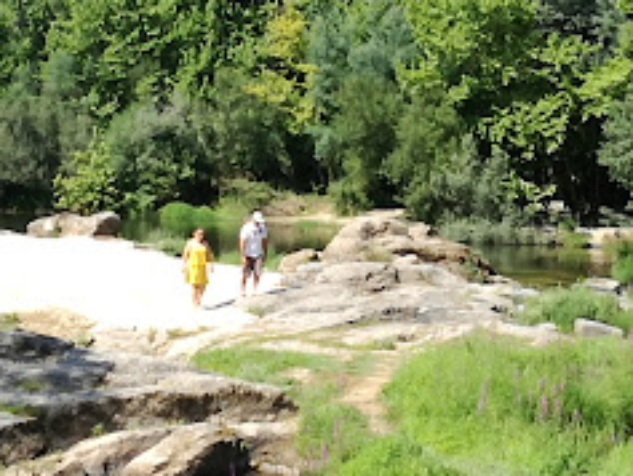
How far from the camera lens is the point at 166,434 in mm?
12425

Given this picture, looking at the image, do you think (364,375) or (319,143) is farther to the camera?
(319,143)

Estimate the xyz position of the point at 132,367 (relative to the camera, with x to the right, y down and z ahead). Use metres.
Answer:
(-2.75, 1.92, 14.93)

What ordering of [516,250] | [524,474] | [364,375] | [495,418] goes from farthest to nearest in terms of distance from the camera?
1. [516,250]
2. [364,375]
3. [495,418]
4. [524,474]

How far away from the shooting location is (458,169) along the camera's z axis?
48.7m

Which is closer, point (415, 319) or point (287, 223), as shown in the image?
point (415, 319)

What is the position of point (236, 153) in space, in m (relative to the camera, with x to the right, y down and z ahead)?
(-4.96, -5.15, 62.08)

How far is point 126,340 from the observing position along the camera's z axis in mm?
19382

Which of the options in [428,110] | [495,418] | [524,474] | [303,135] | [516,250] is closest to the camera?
[524,474]

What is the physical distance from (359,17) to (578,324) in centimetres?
4685

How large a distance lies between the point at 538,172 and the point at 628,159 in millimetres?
10866

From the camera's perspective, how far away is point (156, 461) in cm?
1175

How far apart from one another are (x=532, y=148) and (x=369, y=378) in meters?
38.4

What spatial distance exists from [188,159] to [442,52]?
53.6 ft

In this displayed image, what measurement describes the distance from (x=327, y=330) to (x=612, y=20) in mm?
37151

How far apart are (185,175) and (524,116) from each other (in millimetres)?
19398

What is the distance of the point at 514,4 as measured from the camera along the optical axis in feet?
165

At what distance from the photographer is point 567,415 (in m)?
13.4

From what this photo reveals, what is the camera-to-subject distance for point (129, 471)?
11.7 metres

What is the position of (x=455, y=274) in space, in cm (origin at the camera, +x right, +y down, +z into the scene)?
(374, 98, 2814)

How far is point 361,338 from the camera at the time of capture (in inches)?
724

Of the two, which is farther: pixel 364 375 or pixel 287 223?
pixel 287 223

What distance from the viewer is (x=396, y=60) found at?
188 feet
